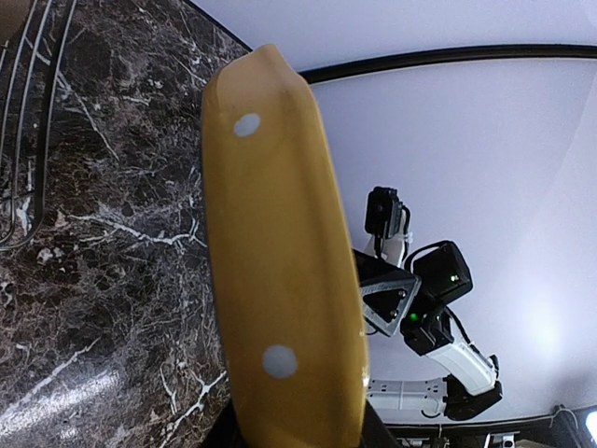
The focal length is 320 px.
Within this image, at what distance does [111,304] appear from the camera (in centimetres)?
28.5

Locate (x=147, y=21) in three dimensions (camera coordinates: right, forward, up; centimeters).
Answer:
(-18.9, 33.6, 26.9)

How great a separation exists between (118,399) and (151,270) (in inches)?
6.03

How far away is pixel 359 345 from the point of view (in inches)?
2.36

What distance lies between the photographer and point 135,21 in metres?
0.317

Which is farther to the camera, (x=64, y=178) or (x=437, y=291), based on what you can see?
(x=437, y=291)

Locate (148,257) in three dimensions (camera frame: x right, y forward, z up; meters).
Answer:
(-0.163, 0.342, -0.037)

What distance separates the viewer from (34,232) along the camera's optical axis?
21.2cm

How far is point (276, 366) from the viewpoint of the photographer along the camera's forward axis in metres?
0.060

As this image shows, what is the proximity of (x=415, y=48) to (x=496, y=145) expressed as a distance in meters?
0.316

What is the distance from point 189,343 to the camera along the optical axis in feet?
1.277

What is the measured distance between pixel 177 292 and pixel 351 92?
2.208ft

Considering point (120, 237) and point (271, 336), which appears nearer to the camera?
point (271, 336)

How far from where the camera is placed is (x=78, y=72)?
250 mm

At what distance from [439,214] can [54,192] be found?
2.481ft

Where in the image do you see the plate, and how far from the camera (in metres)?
(281, 271), 0.063 metres

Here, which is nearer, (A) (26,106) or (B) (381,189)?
(A) (26,106)

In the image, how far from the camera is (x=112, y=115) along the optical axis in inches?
11.68
